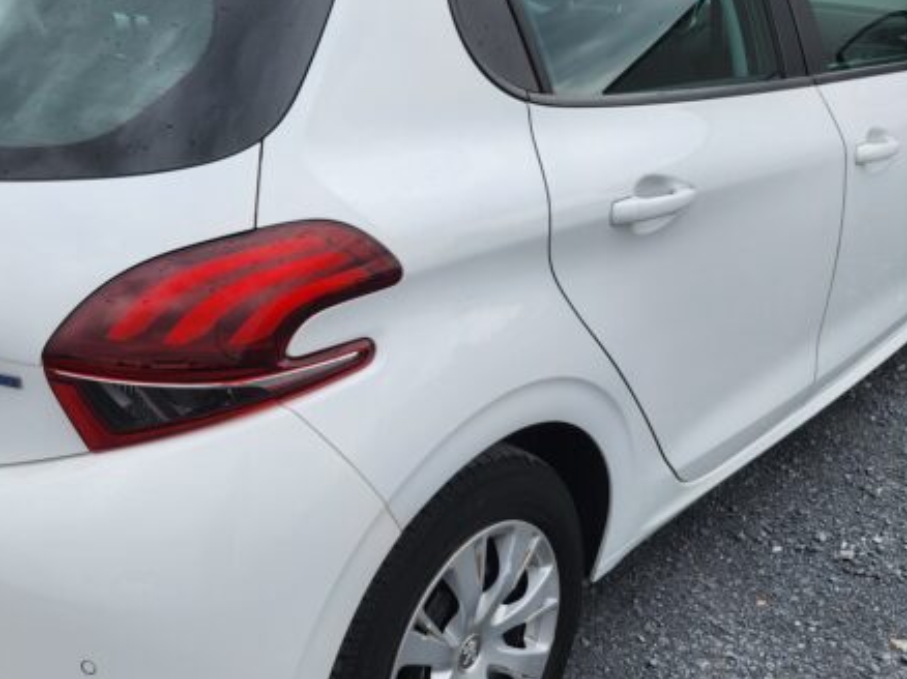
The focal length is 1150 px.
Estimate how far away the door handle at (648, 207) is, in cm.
152.6
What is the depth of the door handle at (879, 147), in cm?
210.6
